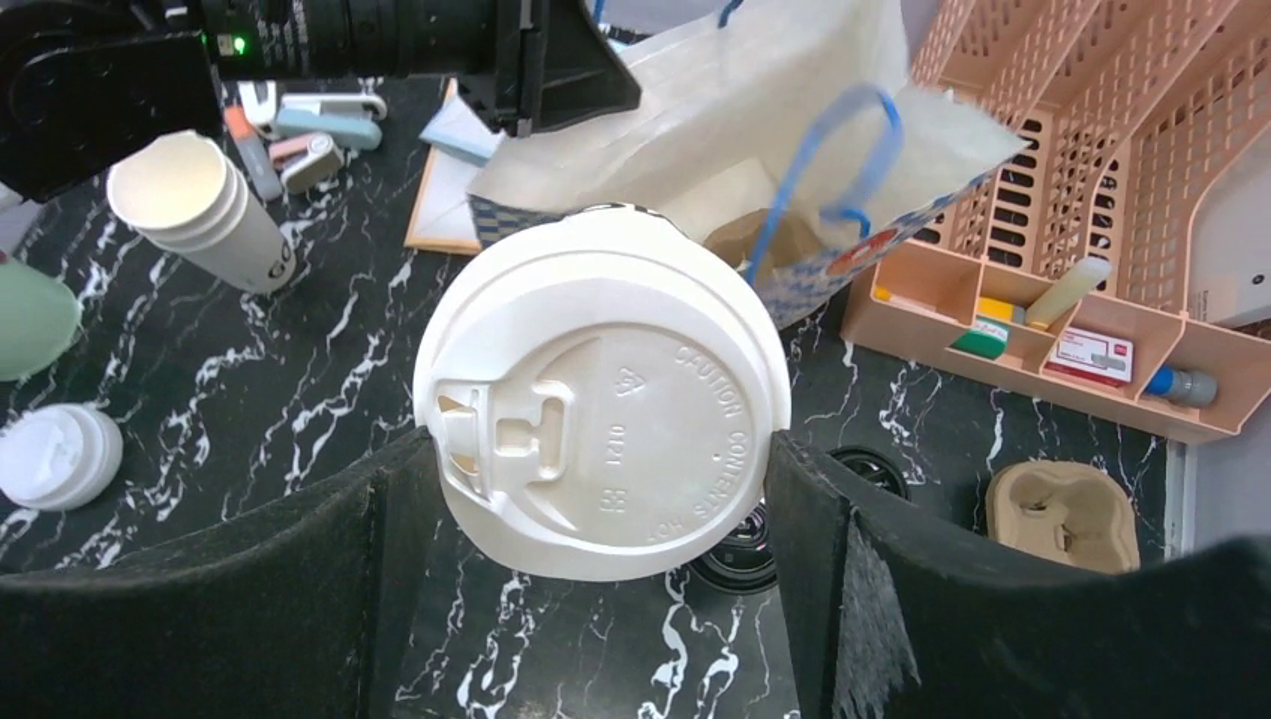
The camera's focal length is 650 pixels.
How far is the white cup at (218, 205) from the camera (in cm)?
50.0
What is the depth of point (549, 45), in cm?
30.8
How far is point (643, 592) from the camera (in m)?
0.533
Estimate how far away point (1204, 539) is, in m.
0.548
